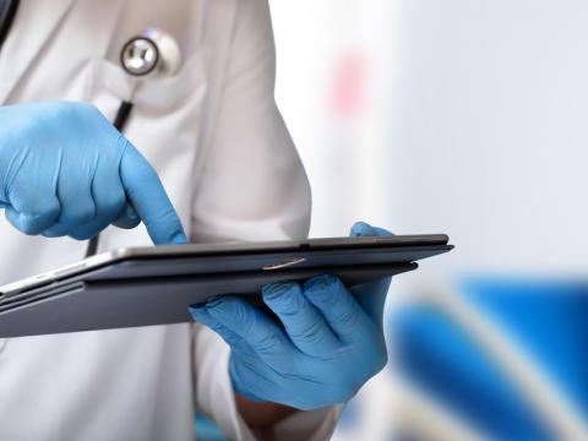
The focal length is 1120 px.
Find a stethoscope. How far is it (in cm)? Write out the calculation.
Location: (142, 66)
Opposite edges: (86, 255), (159, 30)
Size in the image = √((159 - 86)² + (255 - 30)²) = 237 px
Real size ≈ 17.9 cm
Distance = focal length · real size / size in the image = 1120 · 17.9 / 237 = 84.6 cm
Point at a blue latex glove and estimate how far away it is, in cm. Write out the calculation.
Location: (303, 338)
Opposite edges: (232, 353), (381, 324)
Size in the image = √((381 - 232)² + (353 - 324)²) = 152 px
Real size ≈ 10.0 cm
Distance = focal length · real size / size in the image = 1120 · 10.0 / 152 = 73.7 cm
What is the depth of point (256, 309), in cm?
70.6
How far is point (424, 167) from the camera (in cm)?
106.9
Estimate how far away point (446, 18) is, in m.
1.05
